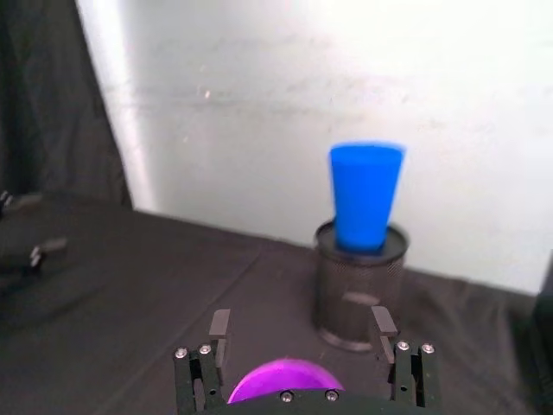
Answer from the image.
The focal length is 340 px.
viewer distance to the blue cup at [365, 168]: 259 millimeters.
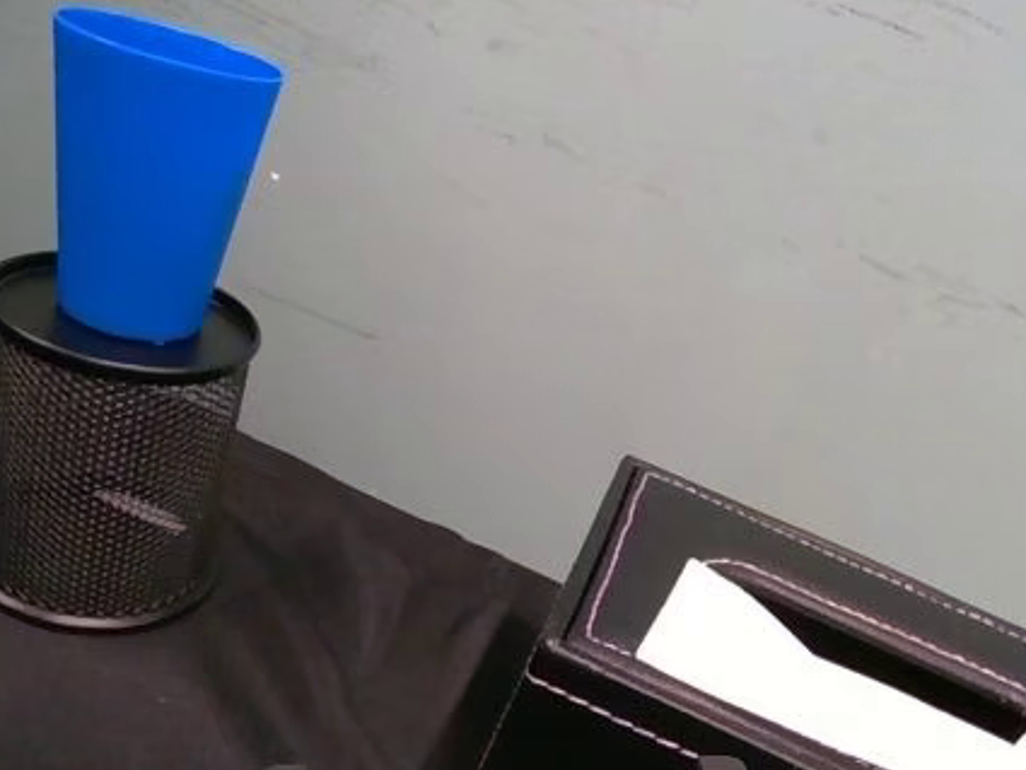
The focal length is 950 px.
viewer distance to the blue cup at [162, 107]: 242 millimeters.
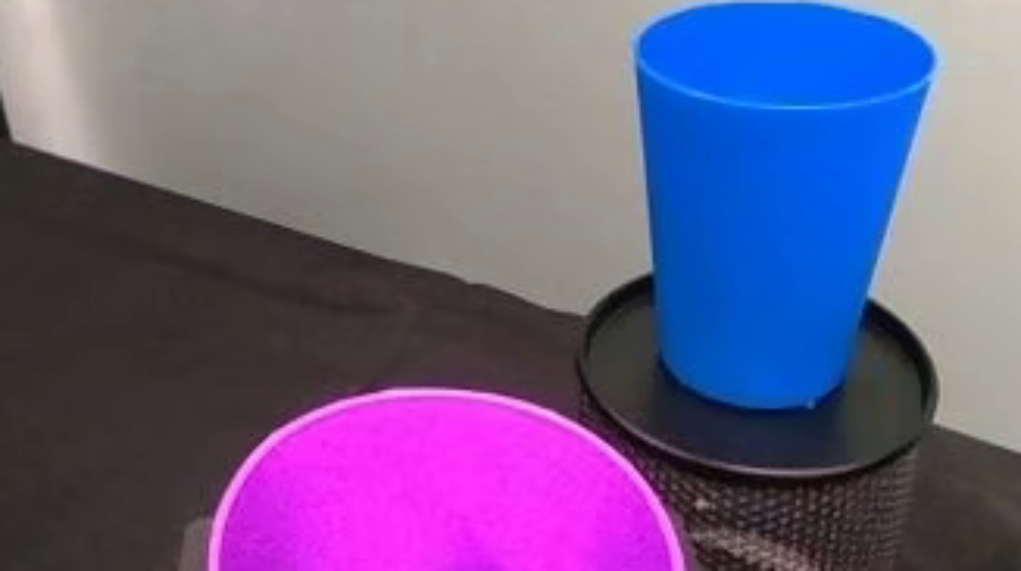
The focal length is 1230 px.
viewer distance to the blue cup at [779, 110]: 241 millimeters.
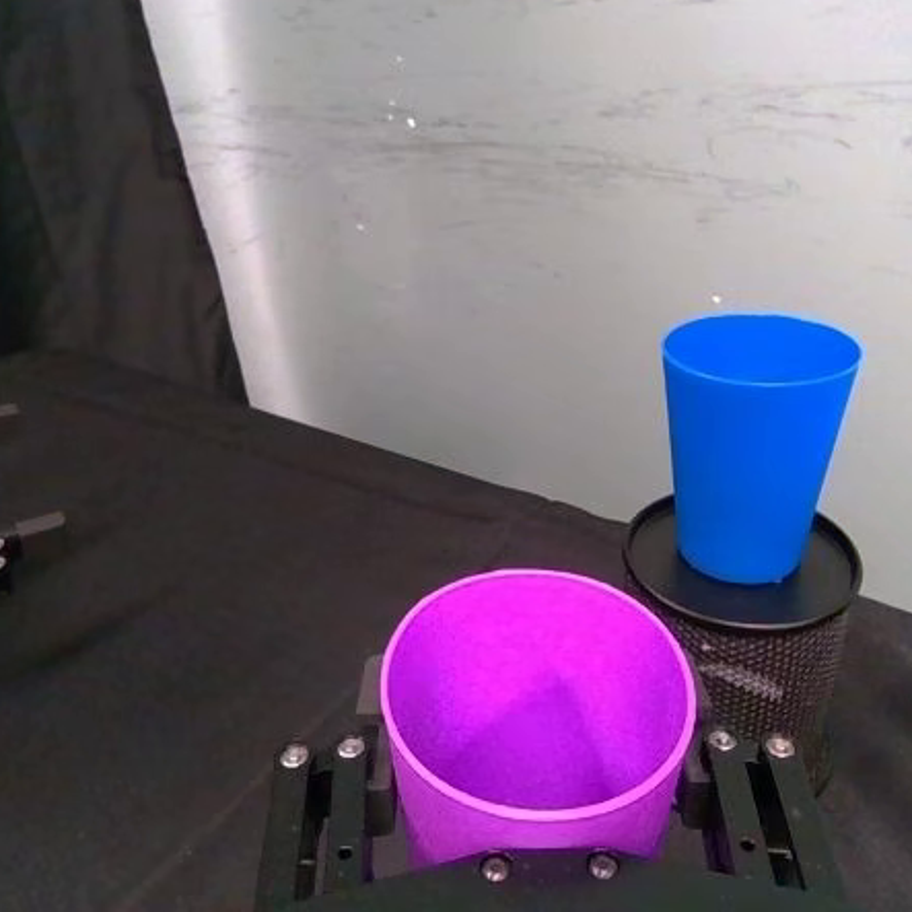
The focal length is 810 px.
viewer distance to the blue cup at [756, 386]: 240 millimeters.
